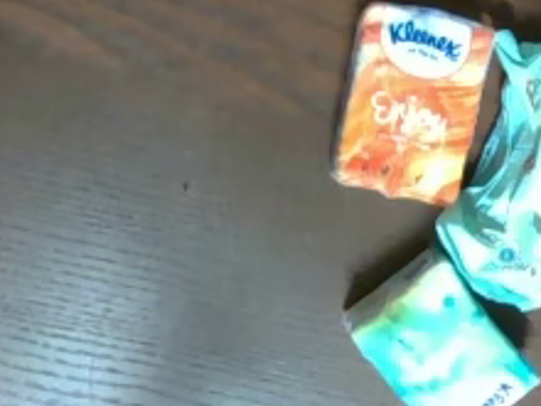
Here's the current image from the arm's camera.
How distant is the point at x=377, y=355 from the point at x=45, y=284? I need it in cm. 14.0 cm
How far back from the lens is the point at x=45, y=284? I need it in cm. 34.9 cm
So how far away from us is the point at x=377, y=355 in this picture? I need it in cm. 33.2 cm
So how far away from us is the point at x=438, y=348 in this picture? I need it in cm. 32.5 cm
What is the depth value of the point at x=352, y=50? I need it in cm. 33.5 cm
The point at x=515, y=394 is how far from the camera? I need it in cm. 33.2 cm
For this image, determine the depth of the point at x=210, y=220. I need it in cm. 34.6 cm
